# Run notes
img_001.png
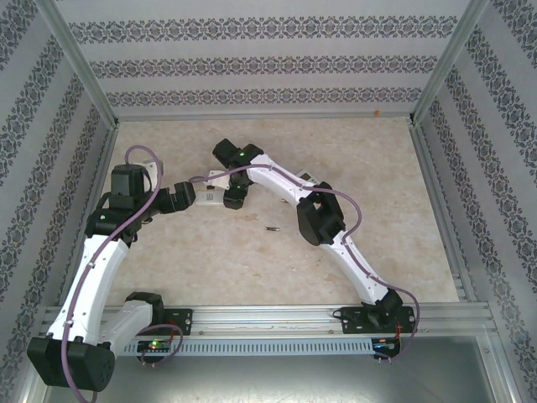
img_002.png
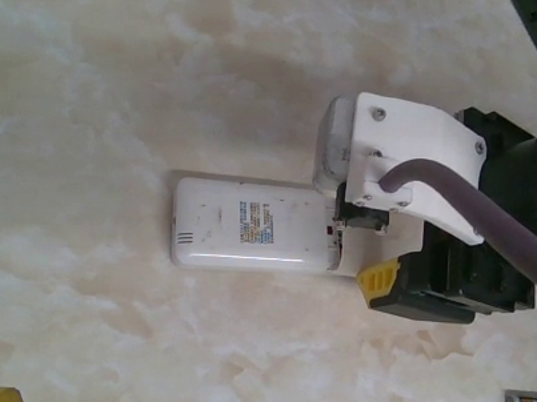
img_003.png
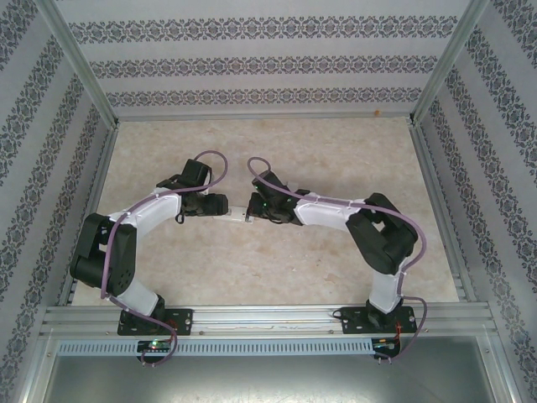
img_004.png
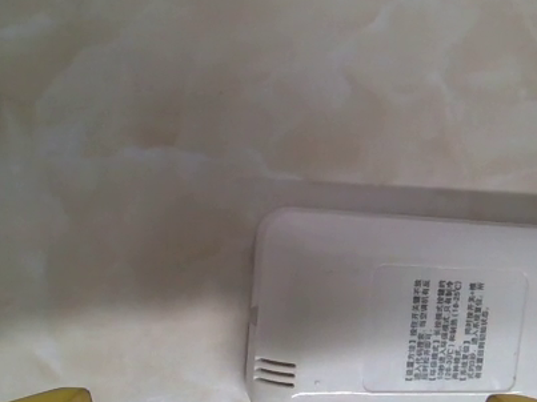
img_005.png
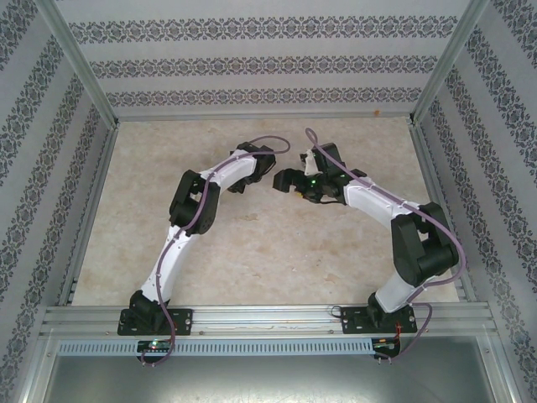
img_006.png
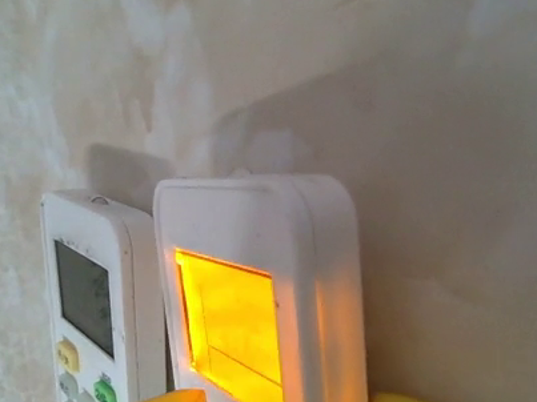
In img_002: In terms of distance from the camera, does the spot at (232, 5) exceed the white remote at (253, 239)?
yes

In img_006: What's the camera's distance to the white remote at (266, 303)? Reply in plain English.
It's about 0.084 metres away.

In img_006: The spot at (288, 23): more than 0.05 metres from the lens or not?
yes

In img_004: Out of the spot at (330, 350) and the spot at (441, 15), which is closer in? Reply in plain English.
That's the spot at (330, 350).

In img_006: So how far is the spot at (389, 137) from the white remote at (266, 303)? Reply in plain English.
Approximately 0.033 metres.

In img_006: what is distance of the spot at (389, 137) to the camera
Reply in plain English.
0.086 metres, roughly.

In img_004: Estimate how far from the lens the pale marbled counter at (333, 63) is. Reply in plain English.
Approximately 0.138 metres.

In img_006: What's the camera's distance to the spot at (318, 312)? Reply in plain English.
About 0.076 metres.

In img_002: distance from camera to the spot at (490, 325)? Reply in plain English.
I'd estimate 0.363 metres.

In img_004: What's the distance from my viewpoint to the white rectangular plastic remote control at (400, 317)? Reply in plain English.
It's 0.125 metres away.

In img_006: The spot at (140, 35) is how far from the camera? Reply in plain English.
About 0.141 metres from the camera.

